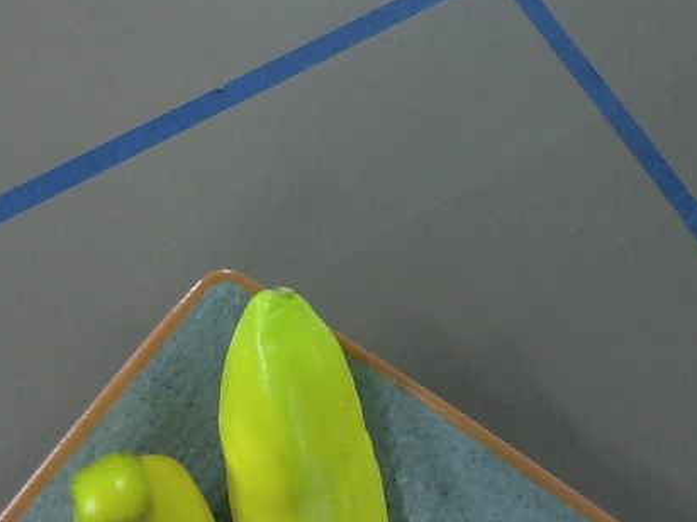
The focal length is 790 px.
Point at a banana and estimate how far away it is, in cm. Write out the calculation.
Location: (304, 483)
Endpoints: (227, 470), (368, 439)
Size in pixels = √((368 − 227)² + (470 − 439)²) = 144 px
Actual size ≈ 3.6 cm
Distance from the camera = focal length × actual size / size in pixels = 790 × 3.6 / 144 = 19.8 cm
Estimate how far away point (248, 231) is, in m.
0.296
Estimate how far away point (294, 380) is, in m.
0.196
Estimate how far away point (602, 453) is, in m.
0.284
